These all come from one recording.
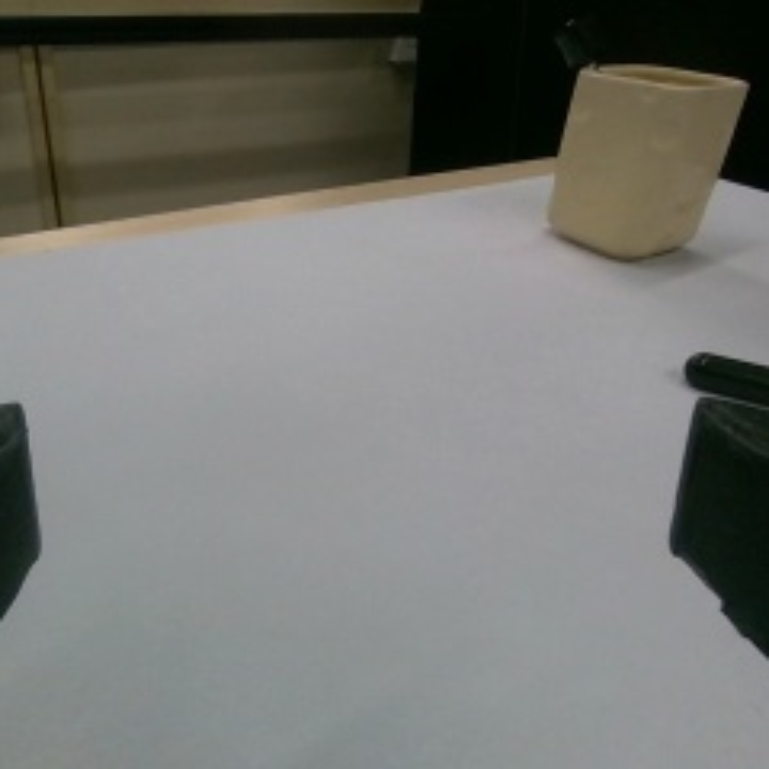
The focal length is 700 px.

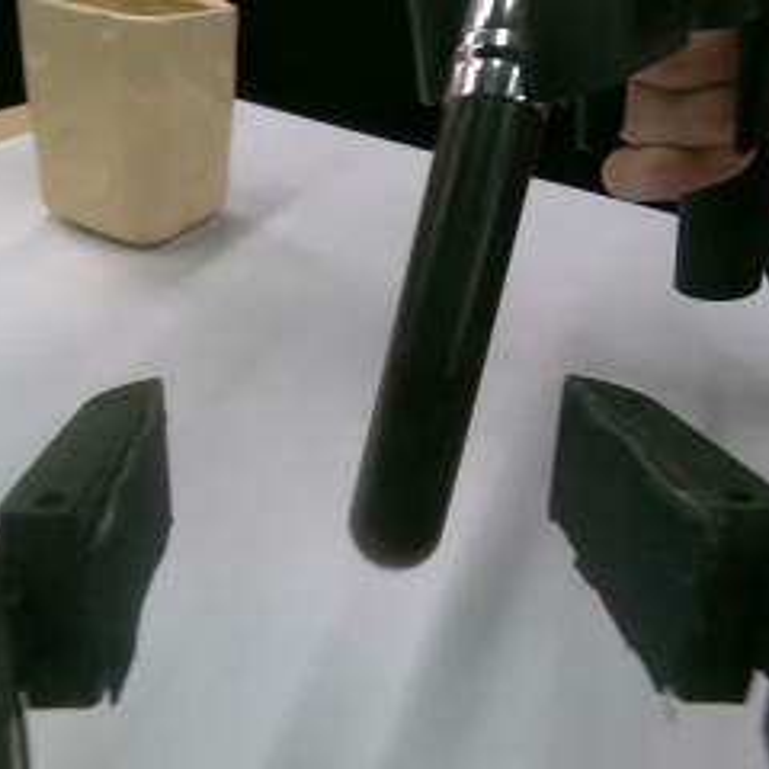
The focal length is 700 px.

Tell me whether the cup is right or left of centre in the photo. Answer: left
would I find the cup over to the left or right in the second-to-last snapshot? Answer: right
